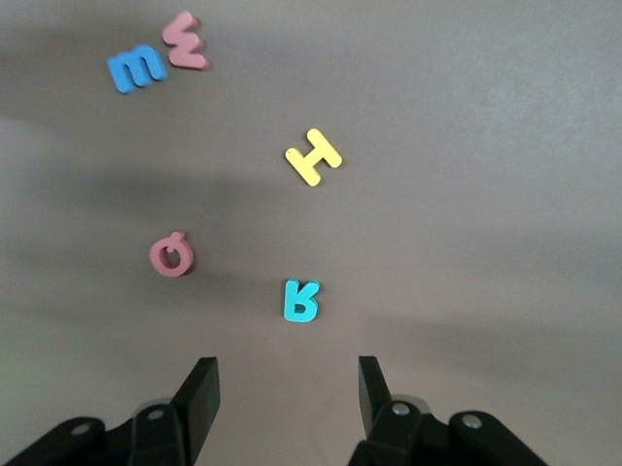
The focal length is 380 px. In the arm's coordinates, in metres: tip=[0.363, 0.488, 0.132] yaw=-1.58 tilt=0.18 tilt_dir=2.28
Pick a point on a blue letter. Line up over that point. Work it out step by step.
Blue letter: at (296, 298)
Where the gripper would land: (320, 271)
Error right in the image ≈ -0.018 m
Error up in the image ≈ -0.019 m
Image right, in the arm's axes = (cos(yaw), sin(yaw)) = (cos(-1.58), sin(-1.58)) = (-0.009, -1.000)
Image up, in the arm's axes = (-sin(yaw), cos(yaw)) = (1.000, -0.009)
Move = error right × image right + error up × image up = -0.018 × (-0.009, -1.000) + (-0.019) × (1.000, -0.009) = (-0.019, 0.018) m
New position = tip + move = (0.363, 0.488) + (-0.019, 0.018) = (0.344, 0.506) m
Length of the move = √((-0.019)² + 0.018²) = 0.026 m
Lined up to begin with (within 0.02 m)? 0.026 ≥ 0.02, so no
